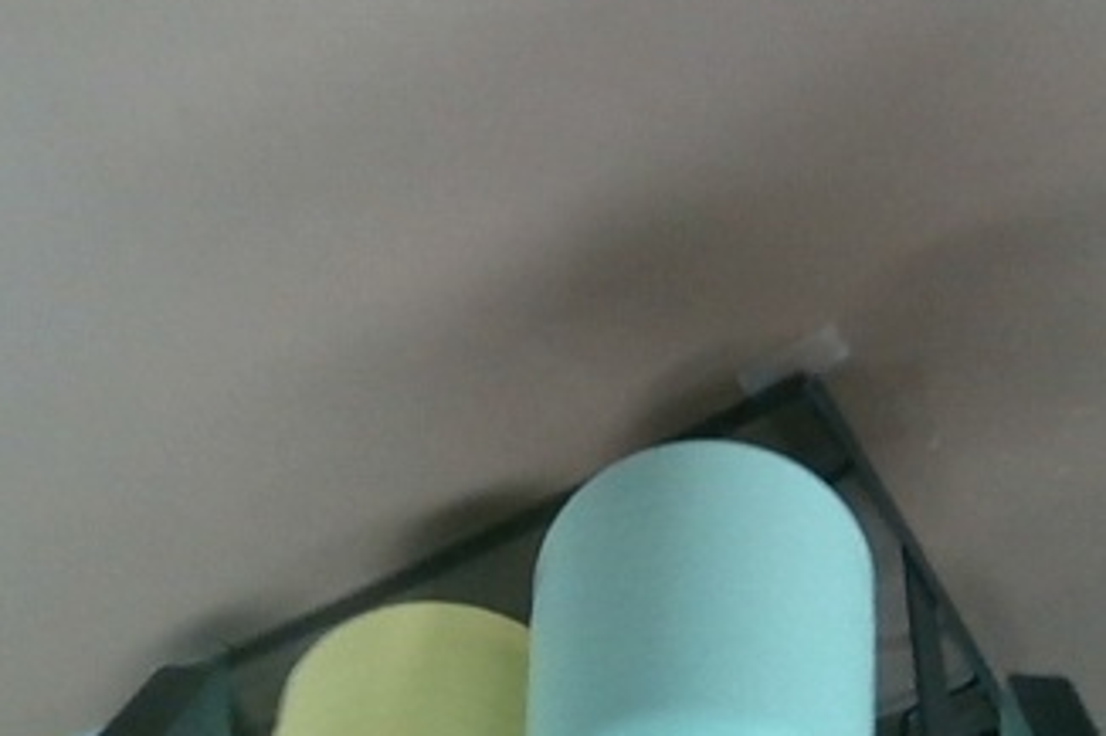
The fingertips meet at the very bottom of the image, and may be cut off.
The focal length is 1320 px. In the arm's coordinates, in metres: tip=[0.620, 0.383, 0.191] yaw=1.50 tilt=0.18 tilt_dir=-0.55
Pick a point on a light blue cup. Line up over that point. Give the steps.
Light blue cup: at (700, 585)
Going straight down, the gripper lands at: (724, 253)
Offset right in the picture ≈ 0.004 m
Offset up in the picture ≈ -0.019 m
Picture right, in the arm's axes = (cos(yaw), sin(yaw)) = (cos(1.50), sin(1.50)) = (0.071, 0.997)
Picture up, in the arm's axes = (-sin(yaw), cos(yaw)) = (-0.997, 0.071)
Move = offset right × picture right + offset up × picture up = 0.004 × (0.071, 0.997) + (-0.019) × (-0.997, 0.071) = (0.019, 0.003) m
New position = tip + move = (0.620, 0.383) + (0.019, 0.003) = (0.639, 0.386) m
Length of the move = √(0.019² + 0.003²) = 0.019 m
Lined up already (within 0.02 m)? 0.019 < 0.02, so yes
